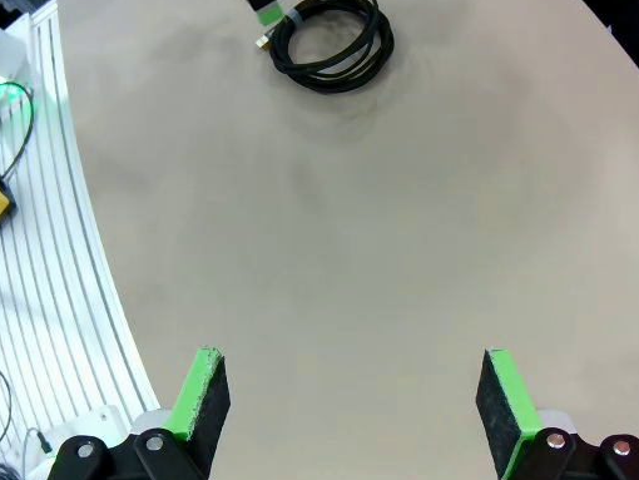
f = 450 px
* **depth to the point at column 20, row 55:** 71.1cm.
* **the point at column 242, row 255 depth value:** 41.1cm.
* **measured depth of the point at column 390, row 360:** 37.1cm.
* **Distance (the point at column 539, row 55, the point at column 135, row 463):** 48.1cm.
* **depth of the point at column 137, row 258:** 42.9cm.
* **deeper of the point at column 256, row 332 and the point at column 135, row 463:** The point at column 256, row 332.
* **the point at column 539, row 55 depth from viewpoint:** 40.7cm.
